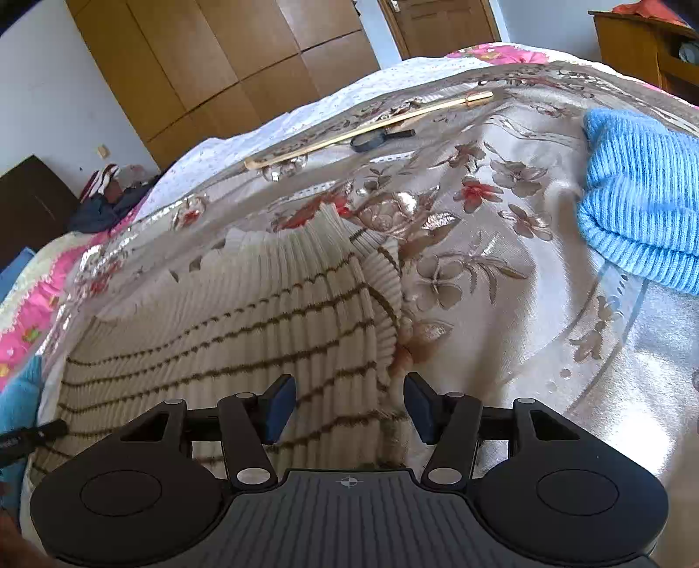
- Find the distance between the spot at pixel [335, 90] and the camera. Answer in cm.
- 171.9 cm.
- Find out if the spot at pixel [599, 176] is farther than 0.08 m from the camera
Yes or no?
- Yes.
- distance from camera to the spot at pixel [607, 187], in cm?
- 13.8 cm.
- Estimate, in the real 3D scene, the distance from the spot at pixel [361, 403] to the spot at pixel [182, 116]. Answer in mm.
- 2294 mm.
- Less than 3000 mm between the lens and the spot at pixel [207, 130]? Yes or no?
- Yes.
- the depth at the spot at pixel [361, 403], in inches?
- 6.1 in.
